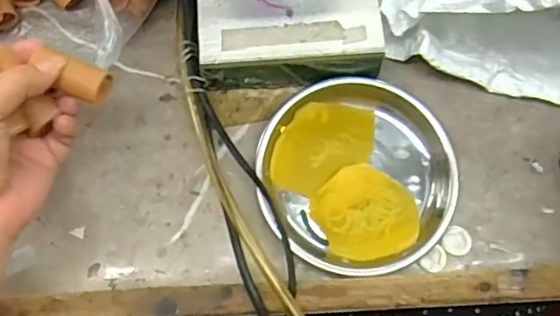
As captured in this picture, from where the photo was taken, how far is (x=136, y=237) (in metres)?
0.391

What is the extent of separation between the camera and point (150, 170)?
0.404m

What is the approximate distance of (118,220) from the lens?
39.3 cm

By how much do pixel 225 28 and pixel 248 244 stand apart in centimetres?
14.1

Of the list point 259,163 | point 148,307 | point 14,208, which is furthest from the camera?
point 259,163

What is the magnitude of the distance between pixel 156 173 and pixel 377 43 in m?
0.175

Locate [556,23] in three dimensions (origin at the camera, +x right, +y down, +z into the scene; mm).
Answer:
(202, -98, 428)

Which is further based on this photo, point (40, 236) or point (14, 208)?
point (40, 236)

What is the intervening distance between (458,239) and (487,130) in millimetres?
82

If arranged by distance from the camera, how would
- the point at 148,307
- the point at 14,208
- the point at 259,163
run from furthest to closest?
1. the point at 259,163
2. the point at 148,307
3. the point at 14,208

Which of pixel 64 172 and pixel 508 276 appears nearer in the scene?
pixel 508 276

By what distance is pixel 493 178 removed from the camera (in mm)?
408

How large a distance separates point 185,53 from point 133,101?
0.051m

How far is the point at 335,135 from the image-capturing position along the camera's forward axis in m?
0.407

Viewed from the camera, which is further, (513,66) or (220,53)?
(513,66)

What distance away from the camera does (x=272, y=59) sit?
37.6cm

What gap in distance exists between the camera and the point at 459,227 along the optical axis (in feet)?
1.295

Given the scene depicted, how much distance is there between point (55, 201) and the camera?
39.8cm

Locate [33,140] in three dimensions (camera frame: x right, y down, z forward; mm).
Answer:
(-151, -10, 351)

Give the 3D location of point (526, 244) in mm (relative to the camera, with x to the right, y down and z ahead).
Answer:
(164, 57, 398)

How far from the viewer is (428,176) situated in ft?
1.320

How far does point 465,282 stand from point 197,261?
0.563ft

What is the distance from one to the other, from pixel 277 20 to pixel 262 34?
14 mm
